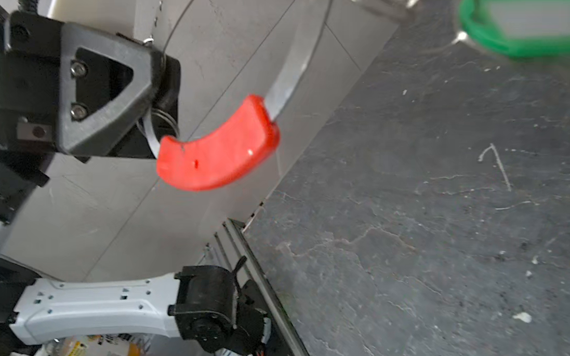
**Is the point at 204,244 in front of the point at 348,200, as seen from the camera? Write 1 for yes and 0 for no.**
0

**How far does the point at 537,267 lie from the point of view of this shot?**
That's 319 millimetres.

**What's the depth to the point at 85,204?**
Estimated at 686 millimetres.

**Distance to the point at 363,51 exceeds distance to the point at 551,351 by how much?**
Around 523 millimetres deeper.

